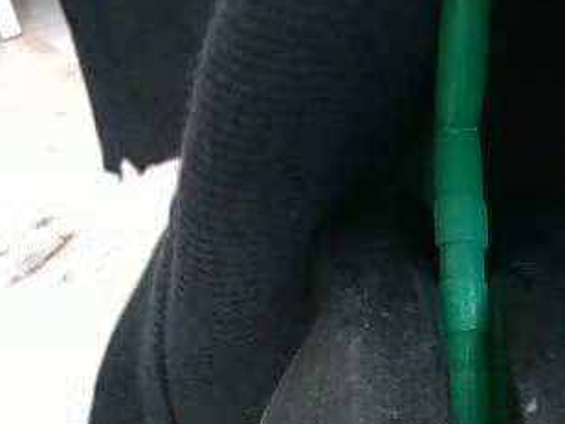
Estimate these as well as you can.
From where this photo was taken, how far away is the spot at (x=246, y=329)?
a: 3.0 cm b: 9.8 cm c: 5.4 cm d: 17.7 cm
Answer: b: 9.8 cm
Where along the depth axis is the spot at (x=303, y=167), counting from the camera?
a: 2.1 cm b: 15.5 cm c: 8.0 cm d: 4.1 cm
Answer: c: 8.0 cm
Find the distance between the spot at (x=334, y=241) and the camera.
a: 2.8 cm b: 8.3 cm c: 4.8 cm
Answer: b: 8.3 cm
please estimate depth for the spot at (x=457, y=215)
a: 3.3 cm b: 7.4 cm c: 5.0 cm d: 11.2 cm
Answer: b: 7.4 cm
What distance separates the spot at (x=331, y=89) from the spot at (x=435, y=89)?
Answer: 1.3 cm.
Could you estimate how far the spot at (x=408, y=248) is from the camera?
a: 33.5 cm b: 16.1 cm c: 7.8 cm
Answer: c: 7.8 cm
